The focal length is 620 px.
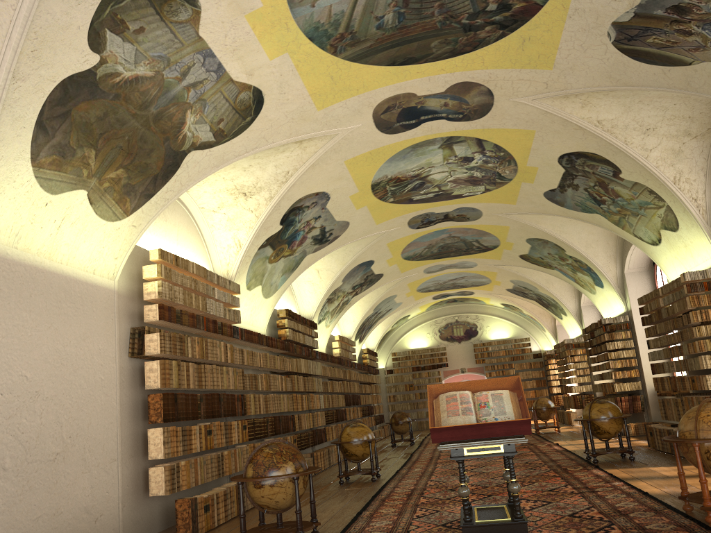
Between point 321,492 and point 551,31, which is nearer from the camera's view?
point 551,31

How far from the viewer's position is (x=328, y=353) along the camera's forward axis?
86.7ft

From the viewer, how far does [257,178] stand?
43.6 ft

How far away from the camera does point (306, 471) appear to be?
8.40 m

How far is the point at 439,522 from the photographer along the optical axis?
894cm

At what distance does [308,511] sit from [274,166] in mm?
6932

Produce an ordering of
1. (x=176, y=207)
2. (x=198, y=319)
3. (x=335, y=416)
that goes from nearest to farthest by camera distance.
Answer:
1. (x=198, y=319)
2. (x=176, y=207)
3. (x=335, y=416)

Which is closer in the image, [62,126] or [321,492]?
[62,126]

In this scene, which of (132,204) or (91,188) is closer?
(91,188)

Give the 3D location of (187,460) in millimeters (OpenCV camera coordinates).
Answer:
(-2916, 3148, 10661)

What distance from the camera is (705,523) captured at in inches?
291

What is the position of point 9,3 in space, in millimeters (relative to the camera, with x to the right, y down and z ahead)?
(-3610, -2870, 6421)

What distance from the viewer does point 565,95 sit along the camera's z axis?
11.6 metres

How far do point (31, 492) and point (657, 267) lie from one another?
61.1 ft

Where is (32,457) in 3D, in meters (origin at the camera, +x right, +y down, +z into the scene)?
(-4.03, 2.23, 7.69)

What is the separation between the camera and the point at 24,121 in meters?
7.32

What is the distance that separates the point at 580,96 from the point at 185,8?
747 cm

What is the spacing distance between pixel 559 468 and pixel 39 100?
11.8 metres

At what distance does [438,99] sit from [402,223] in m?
7.94

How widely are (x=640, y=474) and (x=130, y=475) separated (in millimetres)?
9224

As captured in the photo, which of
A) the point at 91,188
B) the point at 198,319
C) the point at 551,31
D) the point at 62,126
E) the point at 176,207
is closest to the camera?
the point at 62,126

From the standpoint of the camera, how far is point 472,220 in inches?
807

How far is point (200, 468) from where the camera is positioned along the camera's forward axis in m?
11.1
